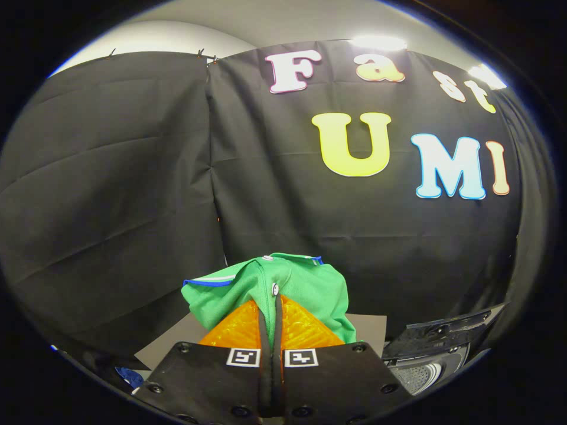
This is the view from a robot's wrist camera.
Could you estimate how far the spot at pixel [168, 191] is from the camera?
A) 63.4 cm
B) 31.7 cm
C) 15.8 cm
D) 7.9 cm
A

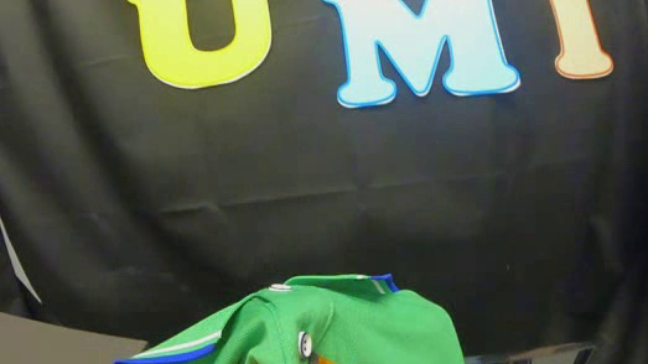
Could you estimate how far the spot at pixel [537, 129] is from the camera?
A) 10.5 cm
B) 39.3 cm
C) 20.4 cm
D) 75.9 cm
D

